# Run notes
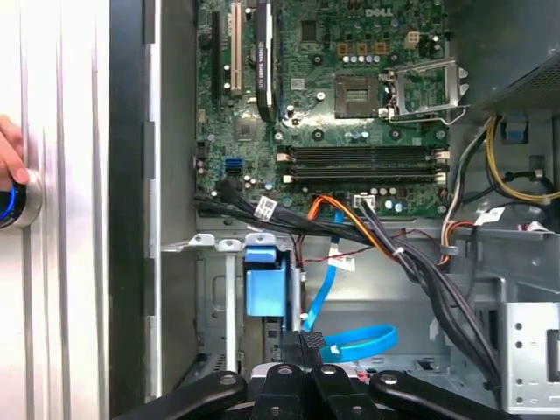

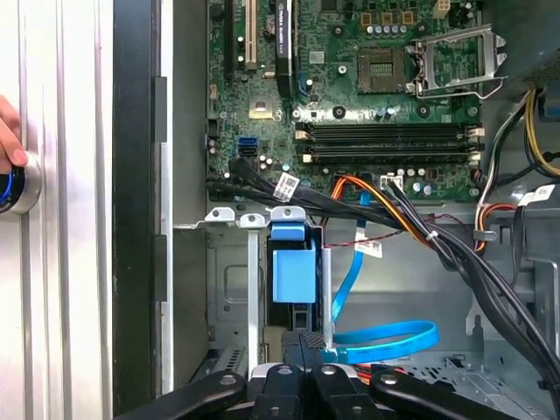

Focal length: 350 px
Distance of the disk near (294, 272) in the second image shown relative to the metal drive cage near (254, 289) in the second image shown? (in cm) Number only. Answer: 2.2
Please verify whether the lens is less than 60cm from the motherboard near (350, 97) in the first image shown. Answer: yes
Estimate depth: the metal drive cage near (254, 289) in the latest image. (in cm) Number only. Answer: 17.6
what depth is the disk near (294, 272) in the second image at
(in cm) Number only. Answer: 17.2
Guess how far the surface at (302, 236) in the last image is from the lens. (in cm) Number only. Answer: 17.0
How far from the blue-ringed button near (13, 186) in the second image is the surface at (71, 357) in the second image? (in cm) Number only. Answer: 17.5
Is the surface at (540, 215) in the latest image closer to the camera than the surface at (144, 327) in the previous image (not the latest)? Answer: no
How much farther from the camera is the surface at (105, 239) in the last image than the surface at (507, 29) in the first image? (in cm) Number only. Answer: 9.1
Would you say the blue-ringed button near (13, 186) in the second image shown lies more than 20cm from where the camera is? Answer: yes
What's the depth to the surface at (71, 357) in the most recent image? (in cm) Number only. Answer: 34.2
